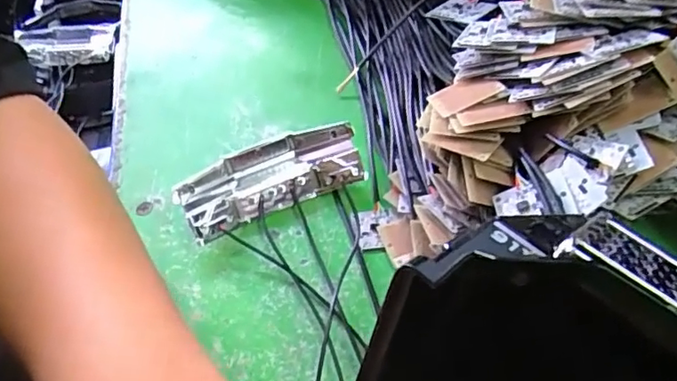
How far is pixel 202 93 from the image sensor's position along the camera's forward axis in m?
0.388

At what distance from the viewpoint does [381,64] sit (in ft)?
1.213

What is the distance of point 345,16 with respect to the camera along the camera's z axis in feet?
1.372

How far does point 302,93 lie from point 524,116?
16.0 centimetres

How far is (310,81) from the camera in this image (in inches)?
15.13

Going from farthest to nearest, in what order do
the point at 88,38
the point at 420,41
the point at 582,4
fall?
the point at 88,38, the point at 420,41, the point at 582,4

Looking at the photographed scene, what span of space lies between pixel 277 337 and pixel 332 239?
0.058 meters

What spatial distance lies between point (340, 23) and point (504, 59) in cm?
17.1

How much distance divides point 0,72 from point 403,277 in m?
0.210

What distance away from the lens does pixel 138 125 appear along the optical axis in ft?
1.215

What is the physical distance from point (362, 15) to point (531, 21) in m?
0.156

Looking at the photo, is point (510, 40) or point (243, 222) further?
point (243, 222)

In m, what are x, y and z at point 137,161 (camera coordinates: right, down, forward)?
(-0.121, -0.017, 0.352)

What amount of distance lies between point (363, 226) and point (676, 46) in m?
0.166

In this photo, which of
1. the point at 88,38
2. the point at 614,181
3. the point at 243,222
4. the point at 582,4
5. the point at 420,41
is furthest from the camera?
the point at 88,38

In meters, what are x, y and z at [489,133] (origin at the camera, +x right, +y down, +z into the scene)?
(0.070, -0.026, 0.267)

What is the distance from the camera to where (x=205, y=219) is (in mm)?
300

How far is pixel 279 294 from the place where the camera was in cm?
28.5

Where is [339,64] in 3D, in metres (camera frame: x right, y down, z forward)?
(0.001, -0.084, 0.388)

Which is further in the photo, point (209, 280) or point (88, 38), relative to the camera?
point (88, 38)

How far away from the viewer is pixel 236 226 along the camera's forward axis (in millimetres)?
305

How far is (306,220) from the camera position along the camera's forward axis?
1.016 ft

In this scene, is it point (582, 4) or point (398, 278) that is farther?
point (582, 4)
